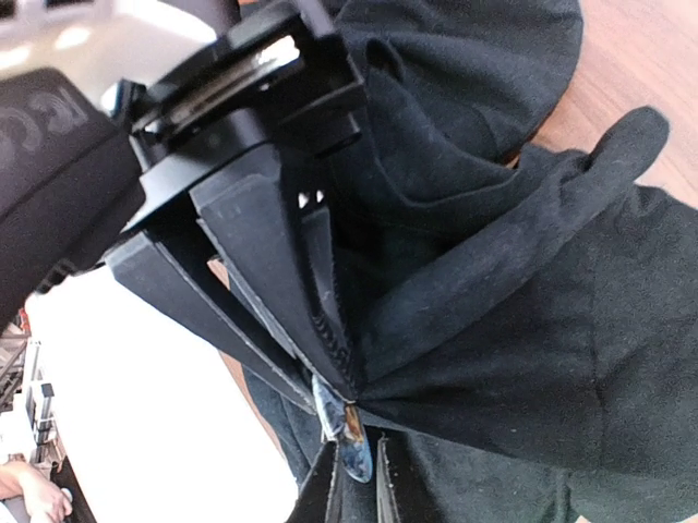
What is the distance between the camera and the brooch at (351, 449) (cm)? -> about 9.8 cm
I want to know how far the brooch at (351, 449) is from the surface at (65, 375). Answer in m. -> about 0.615 m
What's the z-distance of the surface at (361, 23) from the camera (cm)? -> about 19.5 cm
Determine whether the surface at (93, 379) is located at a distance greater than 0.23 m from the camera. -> yes
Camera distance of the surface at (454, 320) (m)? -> about 0.122 m
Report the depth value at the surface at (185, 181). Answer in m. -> about 0.072 m
